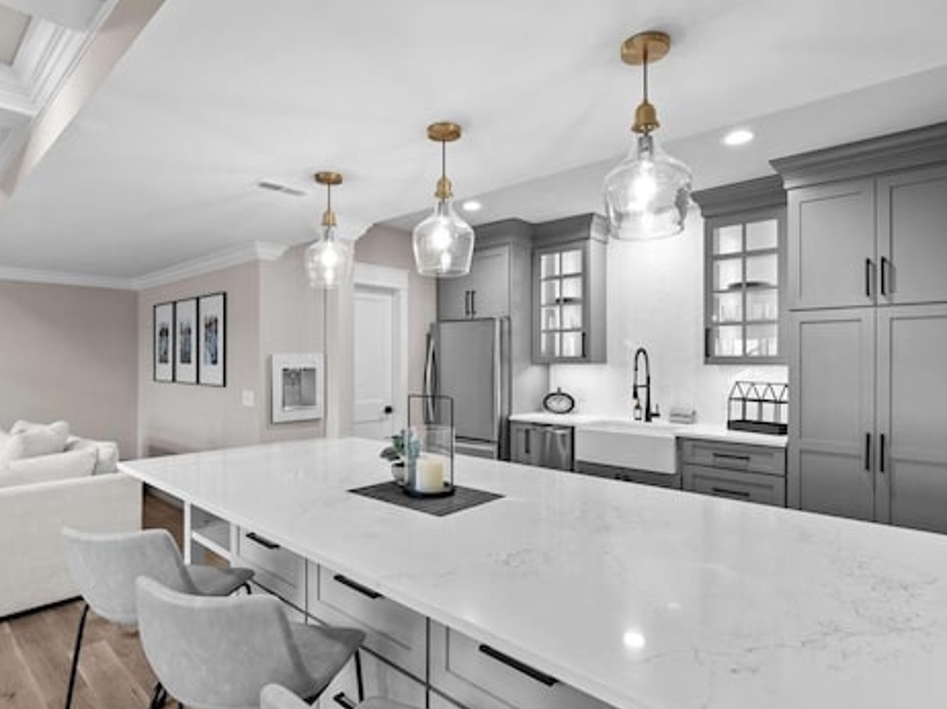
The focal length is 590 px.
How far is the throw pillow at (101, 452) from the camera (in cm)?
354.5
